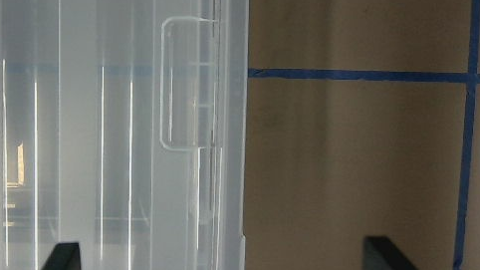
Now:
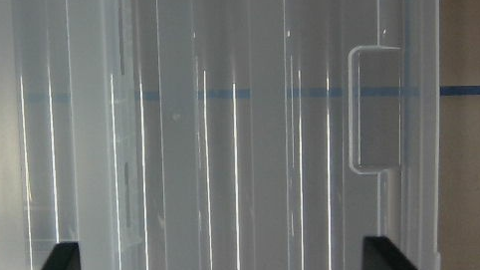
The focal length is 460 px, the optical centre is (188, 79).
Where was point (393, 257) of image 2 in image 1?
on the gripper
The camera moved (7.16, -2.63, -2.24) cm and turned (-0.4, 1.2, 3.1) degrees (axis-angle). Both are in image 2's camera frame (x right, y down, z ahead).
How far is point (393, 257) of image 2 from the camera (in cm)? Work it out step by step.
Match in image 1: it moves with the camera, so can't triangulate
Estimated depth ≈ 12.8 cm
